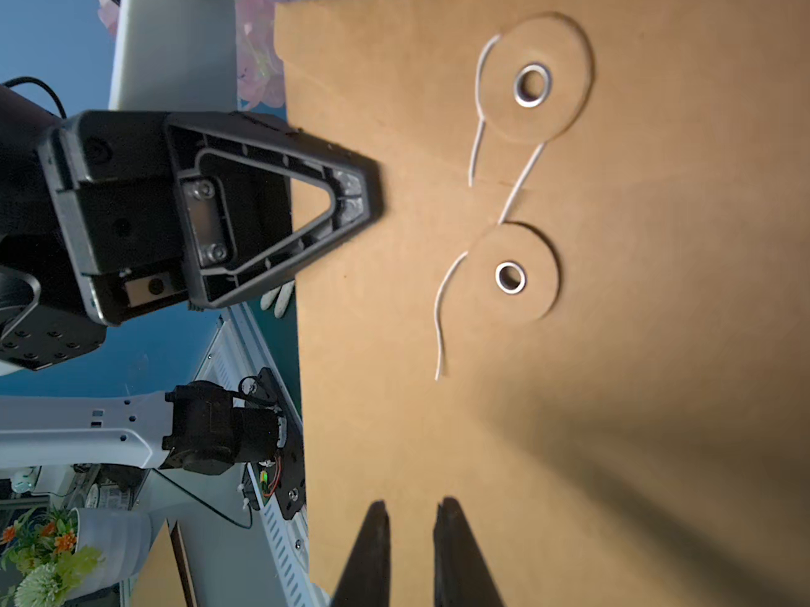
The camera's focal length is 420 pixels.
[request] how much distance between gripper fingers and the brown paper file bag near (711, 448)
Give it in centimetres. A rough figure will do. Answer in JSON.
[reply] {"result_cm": 7}
